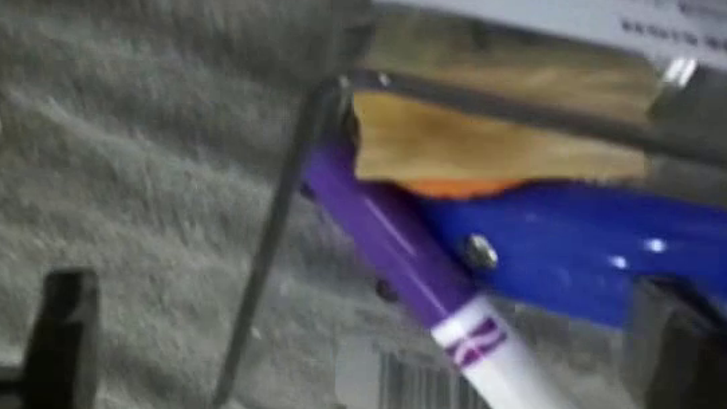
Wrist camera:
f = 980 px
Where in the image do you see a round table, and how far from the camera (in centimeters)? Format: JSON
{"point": null, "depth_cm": null}

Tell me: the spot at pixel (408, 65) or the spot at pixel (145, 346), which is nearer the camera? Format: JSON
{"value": "spot at pixel (408, 65)"}

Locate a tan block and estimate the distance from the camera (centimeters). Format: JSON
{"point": [491, 137], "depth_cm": 19.6}

